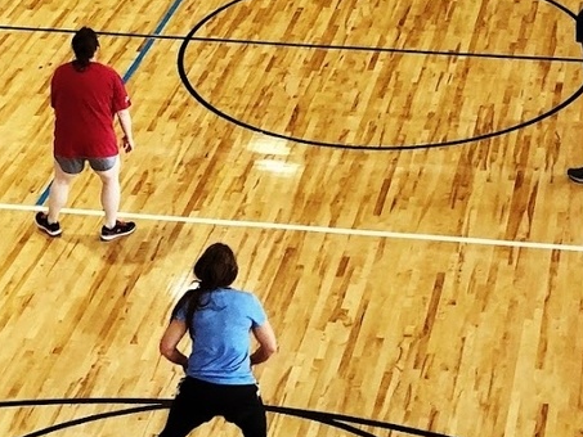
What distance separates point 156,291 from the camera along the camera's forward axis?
9356mm

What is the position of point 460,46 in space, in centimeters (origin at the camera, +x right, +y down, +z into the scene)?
(126, -129, 1192)

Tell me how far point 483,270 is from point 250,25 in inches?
149

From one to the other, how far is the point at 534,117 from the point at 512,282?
1996 mm

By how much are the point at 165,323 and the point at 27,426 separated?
3.54 feet

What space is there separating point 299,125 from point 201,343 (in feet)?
13.7

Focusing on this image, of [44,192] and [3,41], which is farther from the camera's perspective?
[3,41]

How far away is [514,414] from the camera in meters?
8.21

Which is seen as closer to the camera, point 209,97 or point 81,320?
point 81,320

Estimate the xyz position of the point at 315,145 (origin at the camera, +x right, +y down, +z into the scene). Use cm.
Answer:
(16, -49, 1070)

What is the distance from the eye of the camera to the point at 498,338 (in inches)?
346

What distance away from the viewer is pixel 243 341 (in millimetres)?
7001

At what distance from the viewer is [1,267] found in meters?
9.64

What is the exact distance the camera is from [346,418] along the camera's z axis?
27.1 ft

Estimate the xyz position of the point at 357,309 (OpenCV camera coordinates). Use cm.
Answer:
(37, 52, 910)

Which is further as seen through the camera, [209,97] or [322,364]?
[209,97]

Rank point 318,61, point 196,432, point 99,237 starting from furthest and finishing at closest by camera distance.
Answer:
point 318,61 → point 99,237 → point 196,432

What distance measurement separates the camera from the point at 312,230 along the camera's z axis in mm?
9823

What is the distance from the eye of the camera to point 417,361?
865 cm

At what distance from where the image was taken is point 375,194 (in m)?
10.2

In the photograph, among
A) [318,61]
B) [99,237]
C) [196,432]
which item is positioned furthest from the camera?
[318,61]

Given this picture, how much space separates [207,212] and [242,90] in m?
1.63

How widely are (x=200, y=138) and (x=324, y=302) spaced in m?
2.13
